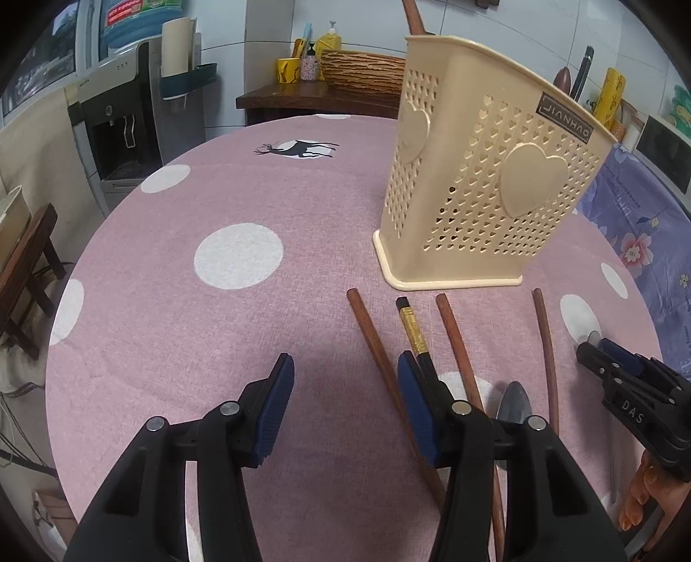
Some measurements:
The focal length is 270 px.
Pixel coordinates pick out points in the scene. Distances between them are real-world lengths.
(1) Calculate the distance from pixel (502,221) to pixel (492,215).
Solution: 0.9 cm
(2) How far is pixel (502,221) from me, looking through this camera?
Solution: 13.8 cm
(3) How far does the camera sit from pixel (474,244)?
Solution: 15.5 cm
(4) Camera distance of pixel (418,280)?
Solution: 17.9 cm
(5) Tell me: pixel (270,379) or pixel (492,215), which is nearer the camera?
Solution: Pixel (270,379)
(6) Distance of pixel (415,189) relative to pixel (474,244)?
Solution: 5.8 cm
